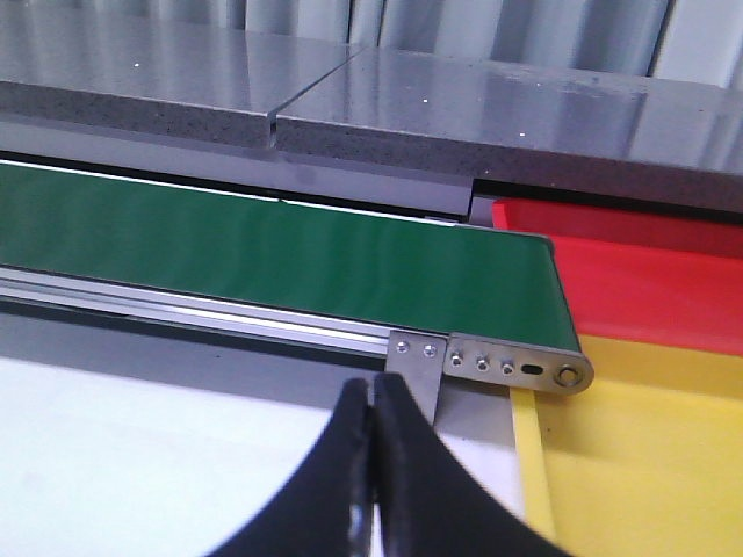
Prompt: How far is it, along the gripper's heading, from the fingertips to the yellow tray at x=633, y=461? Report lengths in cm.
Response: About 18cm, forward only.

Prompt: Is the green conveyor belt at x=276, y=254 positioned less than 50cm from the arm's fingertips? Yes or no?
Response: yes

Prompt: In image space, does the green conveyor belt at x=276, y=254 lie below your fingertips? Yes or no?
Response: No.

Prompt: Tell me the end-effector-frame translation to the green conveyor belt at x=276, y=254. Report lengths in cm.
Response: Shift 7cm left, 6cm down and 27cm forward.

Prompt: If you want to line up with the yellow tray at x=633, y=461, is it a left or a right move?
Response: right

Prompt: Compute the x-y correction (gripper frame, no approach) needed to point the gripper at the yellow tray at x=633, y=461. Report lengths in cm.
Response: The gripper should go 15cm right and 16cm down.

